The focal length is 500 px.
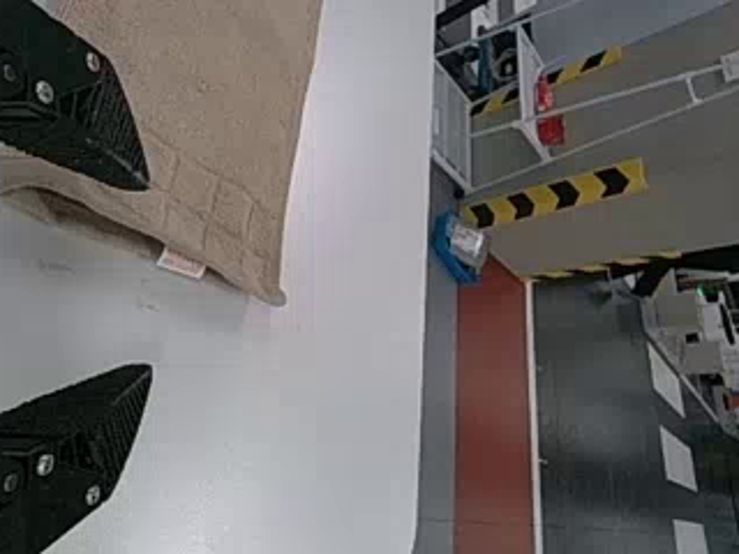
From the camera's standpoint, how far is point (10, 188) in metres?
0.201

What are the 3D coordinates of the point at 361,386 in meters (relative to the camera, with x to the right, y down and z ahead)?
(-0.007, 0.085, 0.392)

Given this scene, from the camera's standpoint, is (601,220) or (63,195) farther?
(601,220)

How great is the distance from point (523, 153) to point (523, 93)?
0.358m

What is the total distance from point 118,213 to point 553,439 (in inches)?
130.02

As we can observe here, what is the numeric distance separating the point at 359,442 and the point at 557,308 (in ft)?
11.585

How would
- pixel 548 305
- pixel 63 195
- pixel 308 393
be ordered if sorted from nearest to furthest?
pixel 63 195 < pixel 308 393 < pixel 548 305

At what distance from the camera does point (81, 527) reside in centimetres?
21.6

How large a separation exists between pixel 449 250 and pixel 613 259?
1.016 m

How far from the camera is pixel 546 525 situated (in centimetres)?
281.2

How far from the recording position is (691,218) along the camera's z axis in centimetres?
226.4

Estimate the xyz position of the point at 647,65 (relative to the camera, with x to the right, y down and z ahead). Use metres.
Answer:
(1.173, -0.895, 2.192)

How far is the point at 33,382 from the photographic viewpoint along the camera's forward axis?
20.8 cm

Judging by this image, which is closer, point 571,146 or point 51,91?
point 51,91

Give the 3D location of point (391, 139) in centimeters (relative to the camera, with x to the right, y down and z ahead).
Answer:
(2.1, -13.6, 49.8)

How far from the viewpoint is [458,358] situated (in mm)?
2326

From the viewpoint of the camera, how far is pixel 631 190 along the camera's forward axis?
6.892 ft

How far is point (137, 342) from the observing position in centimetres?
25.0

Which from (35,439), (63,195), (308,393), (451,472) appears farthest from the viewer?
(451,472)

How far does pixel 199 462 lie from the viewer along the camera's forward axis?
0.268 m

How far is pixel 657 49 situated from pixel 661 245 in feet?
2.920

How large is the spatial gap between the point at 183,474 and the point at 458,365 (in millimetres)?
2135

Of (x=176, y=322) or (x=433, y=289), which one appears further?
(x=433, y=289)
